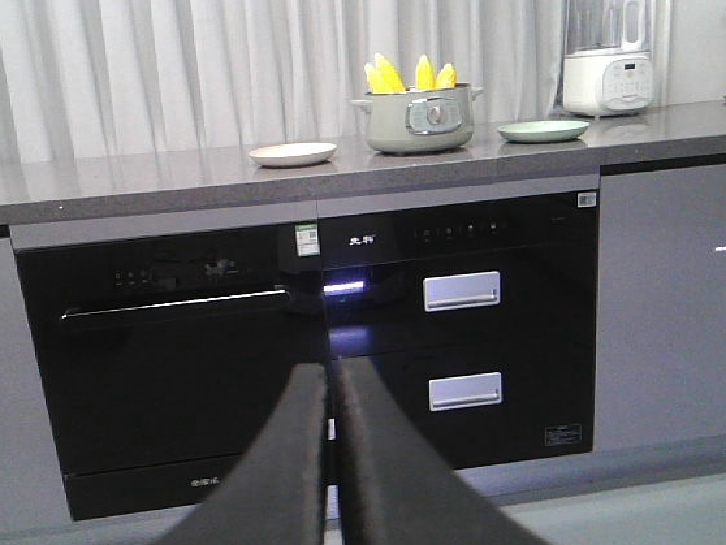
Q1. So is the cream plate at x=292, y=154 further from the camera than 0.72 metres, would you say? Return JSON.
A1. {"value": true}

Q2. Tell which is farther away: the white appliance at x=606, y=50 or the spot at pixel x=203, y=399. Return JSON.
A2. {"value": "white appliance at x=606, y=50"}

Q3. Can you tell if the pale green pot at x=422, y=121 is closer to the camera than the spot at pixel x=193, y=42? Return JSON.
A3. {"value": true}

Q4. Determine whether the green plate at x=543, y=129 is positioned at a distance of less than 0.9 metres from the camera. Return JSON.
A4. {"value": false}

